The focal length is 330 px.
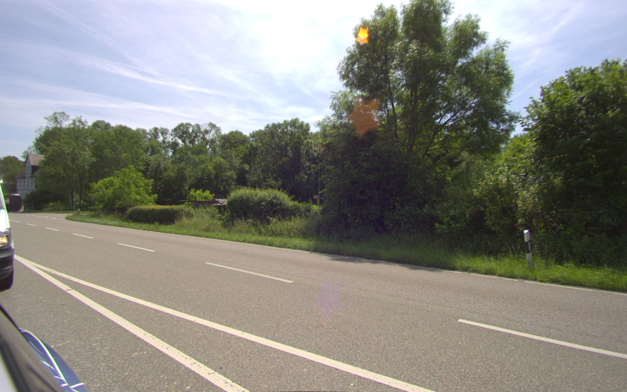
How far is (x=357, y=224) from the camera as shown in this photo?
12.8 meters

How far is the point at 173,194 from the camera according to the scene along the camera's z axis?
74183mm

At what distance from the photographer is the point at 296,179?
61013 mm

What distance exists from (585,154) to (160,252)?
1200 cm

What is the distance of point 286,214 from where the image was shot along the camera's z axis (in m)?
16.6

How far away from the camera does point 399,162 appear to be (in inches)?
487

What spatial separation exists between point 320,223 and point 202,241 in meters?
5.08

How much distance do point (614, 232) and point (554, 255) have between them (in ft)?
8.63

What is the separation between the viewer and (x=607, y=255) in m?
7.29

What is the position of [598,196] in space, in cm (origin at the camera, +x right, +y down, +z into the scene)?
(761, 3, 855)

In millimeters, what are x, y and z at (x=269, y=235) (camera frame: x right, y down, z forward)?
(-1781, 1779, 14913)

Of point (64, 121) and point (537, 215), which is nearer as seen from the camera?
point (537, 215)

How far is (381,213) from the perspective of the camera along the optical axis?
1274cm

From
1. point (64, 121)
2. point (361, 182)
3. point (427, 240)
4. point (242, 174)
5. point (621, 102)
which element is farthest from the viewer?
point (242, 174)

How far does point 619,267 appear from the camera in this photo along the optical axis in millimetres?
6681

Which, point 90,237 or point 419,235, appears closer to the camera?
point 419,235

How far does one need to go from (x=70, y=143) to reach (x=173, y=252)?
55.1m

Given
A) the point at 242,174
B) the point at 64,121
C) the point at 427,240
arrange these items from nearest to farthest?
1. the point at 427,240
2. the point at 64,121
3. the point at 242,174

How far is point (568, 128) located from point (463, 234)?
13.1 ft

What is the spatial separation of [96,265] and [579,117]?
12.7 m

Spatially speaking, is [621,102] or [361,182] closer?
[621,102]

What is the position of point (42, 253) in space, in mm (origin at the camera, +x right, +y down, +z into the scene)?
(-8124, 1727, 9965)

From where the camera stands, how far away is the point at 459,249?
375 inches
